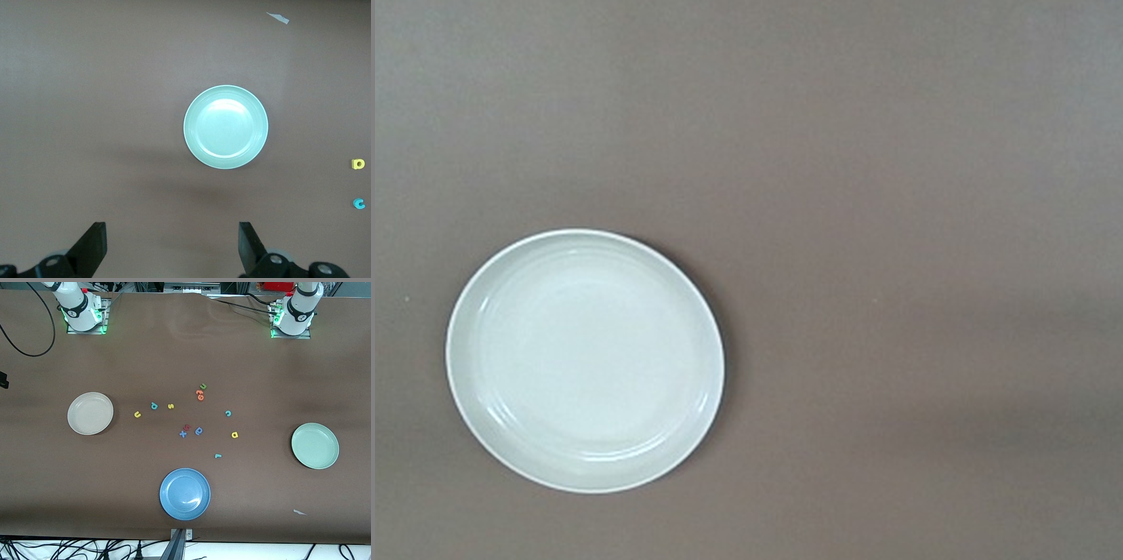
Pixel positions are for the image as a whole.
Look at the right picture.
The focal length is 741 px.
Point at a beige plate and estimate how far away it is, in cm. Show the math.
Location: (586, 361)
Edges: (446, 361), (722, 361)
Span in pixels = 722 - 446 = 276 px
Real span ≈ 19.9 cm
Depth = focal length * real span / span in pixels = 741 * 19.9 / 276 = 53.4 cm
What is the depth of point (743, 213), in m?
0.53
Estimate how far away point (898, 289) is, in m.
0.55
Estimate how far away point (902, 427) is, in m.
0.58
